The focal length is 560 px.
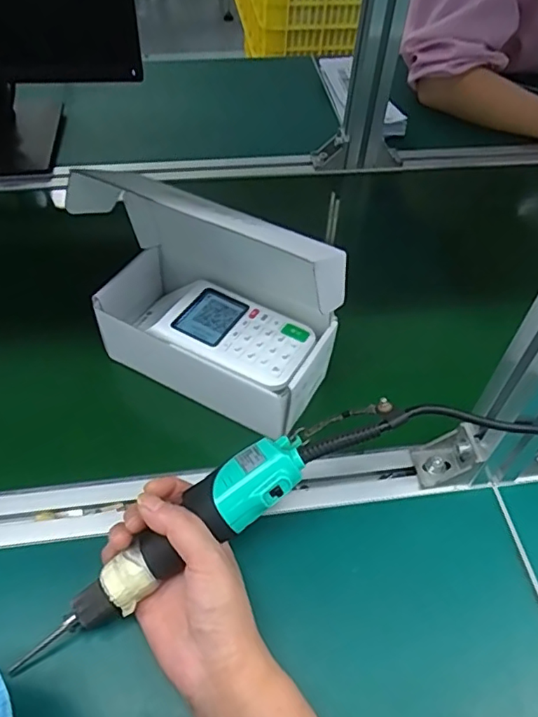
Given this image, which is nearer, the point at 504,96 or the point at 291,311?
the point at 291,311

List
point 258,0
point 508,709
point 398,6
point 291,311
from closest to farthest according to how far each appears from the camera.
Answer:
point 508,709
point 291,311
point 398,6
point 258,0

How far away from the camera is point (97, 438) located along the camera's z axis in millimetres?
1000

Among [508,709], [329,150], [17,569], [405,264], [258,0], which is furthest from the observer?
[258,0]

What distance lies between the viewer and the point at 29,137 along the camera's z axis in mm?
706

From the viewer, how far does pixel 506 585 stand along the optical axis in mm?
408

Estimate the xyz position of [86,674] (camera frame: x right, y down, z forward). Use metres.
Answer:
(-0.119, 0.206, 0.365)

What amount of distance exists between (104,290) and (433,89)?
1.801 feet

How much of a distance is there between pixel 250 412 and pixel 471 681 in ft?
0.78

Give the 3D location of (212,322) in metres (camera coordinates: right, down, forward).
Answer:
(-0.047, -0.030, 0.473)

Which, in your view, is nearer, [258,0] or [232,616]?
[232,616]

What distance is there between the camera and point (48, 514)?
0.43 meters

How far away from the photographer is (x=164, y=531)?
1.140 feet

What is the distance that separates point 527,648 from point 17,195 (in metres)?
0.73

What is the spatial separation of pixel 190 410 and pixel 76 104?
503 millimetres

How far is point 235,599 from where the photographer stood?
1.096ft

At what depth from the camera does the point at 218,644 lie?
32.4 cm

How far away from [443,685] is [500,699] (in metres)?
0.04

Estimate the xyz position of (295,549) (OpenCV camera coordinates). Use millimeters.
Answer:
(19, 141, 414)

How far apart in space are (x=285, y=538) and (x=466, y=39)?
25.34 inches

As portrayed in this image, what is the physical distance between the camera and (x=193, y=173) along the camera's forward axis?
2.238 feet

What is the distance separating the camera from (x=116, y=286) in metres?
0.49
